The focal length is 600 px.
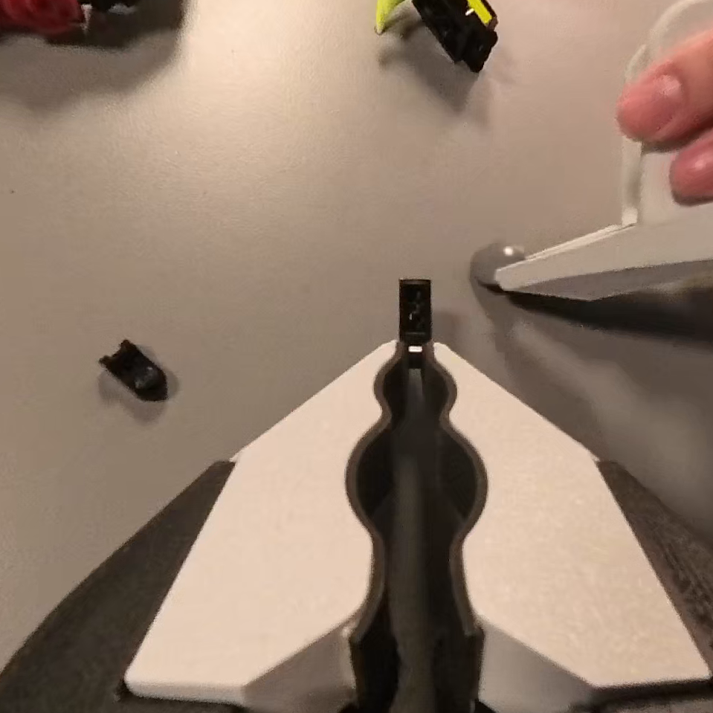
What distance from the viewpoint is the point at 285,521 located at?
0.277 feet

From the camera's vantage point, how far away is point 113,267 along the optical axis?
15.4cm

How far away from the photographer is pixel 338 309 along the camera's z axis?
162mm

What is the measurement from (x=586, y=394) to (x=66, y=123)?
155 millimetres

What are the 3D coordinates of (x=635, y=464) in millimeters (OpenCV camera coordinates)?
(81, 32, 162)

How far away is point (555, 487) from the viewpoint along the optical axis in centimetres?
8.7

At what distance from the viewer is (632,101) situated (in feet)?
0.440

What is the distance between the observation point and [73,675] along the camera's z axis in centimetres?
6.6

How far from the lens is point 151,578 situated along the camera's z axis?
0.077 metres

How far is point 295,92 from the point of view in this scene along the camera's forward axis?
18.7 centimetres

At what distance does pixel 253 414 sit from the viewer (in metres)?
0.146

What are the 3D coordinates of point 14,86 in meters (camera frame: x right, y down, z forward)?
(-0.083, -0.066, 0.168)

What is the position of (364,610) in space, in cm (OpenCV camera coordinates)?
(0.1, 3.1, 7.0)
